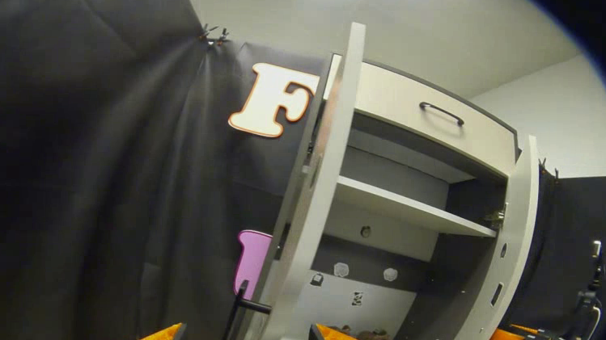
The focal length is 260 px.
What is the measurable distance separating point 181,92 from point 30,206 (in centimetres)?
64.7

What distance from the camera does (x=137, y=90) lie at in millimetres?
525

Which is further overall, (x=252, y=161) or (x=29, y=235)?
(x=252, y=161)

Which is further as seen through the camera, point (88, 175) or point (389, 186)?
point (389, 186)

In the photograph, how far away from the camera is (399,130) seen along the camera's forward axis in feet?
1.711

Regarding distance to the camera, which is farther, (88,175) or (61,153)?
(88,175)

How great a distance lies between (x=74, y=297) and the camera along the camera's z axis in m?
0.343

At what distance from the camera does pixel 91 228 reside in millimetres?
427

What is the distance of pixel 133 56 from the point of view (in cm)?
45.1

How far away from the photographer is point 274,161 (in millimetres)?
837

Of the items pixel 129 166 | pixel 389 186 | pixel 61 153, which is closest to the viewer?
pixel 61 153

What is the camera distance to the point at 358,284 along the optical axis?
676 millimetres

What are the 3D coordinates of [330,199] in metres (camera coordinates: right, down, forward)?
(0.021, 0.025, 0.196)

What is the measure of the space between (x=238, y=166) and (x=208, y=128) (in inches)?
7.54

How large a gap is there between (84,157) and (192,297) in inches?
24.69

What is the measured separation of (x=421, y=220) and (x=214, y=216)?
62.1cm

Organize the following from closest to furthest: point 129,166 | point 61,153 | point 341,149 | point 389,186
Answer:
point 341,149 → point 61,153 → point 129,166 → point 389,186

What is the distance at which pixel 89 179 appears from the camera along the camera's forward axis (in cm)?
41.4

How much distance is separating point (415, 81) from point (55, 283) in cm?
93.2

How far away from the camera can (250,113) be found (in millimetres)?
854

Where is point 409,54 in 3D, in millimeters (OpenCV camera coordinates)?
(667, -808, 1329)

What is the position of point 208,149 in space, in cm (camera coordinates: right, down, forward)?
(-31.0, -8.4, 82.3)

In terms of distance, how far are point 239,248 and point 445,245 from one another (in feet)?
2.149
